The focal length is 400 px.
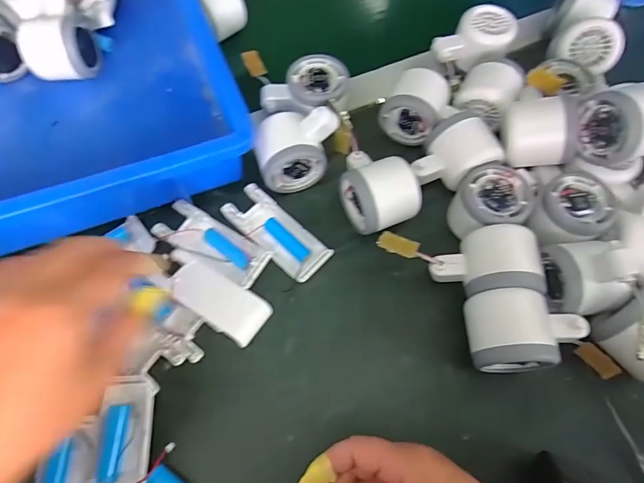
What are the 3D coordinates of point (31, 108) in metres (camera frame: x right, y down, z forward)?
(-0.302, -0.138, 0.415)

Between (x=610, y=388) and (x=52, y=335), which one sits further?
(x=610, y=388)

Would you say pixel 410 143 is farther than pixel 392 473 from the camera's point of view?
Yes

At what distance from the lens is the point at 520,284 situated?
299 mm

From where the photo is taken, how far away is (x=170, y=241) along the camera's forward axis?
358 millimetres

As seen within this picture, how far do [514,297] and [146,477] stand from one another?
295 mm

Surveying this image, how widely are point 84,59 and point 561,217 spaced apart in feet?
1.576

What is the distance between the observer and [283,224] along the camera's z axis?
363mm

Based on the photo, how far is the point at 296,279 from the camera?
346 mm

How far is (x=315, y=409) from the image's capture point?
318 millimetres

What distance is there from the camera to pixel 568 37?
407 mm

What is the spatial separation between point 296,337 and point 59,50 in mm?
368

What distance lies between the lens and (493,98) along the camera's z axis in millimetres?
378

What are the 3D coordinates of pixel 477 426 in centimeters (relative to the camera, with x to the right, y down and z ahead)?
(12.0, 14.3, 30.6)

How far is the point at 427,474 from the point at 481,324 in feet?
0.387

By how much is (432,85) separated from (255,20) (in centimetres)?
59.2

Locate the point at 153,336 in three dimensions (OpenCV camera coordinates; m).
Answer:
(-0.136, 0.077, 0.322)

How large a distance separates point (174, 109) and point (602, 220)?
418 mm

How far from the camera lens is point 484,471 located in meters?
0.293

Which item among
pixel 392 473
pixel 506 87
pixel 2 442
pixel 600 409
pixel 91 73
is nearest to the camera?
pixel 2 442

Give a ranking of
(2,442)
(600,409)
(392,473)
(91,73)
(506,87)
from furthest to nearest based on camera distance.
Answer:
(91,73)
(506,87)
(600,409)
(392,473)
(2,442)

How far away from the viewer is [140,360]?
0.313m

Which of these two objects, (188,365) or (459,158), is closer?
(188,365)
